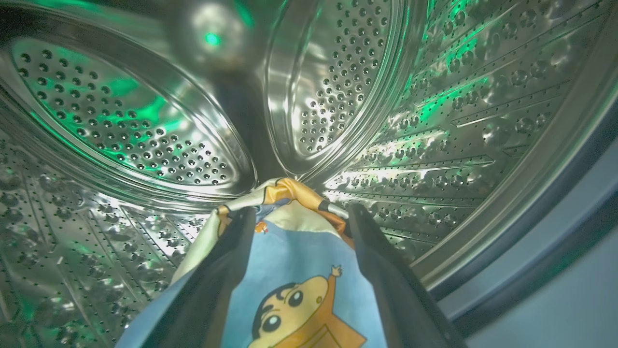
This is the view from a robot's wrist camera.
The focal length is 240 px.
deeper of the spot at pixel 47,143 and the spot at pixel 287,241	spot at pixel 47,143
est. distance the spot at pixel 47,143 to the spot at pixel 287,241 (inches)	10.2
